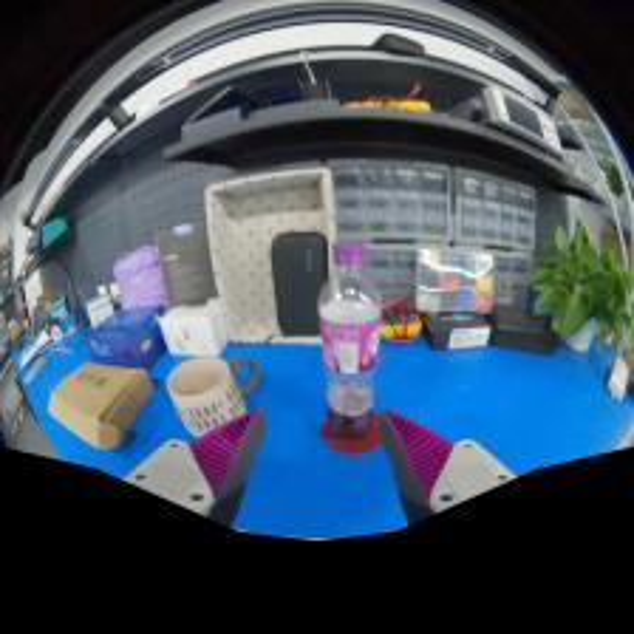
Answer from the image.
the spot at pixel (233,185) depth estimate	40 centimetres.
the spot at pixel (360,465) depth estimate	25 centimetres.
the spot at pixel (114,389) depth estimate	29 centimetres.
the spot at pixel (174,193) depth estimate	66 centimetres.
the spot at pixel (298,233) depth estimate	45 centimetres.
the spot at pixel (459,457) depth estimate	8 centimetres.
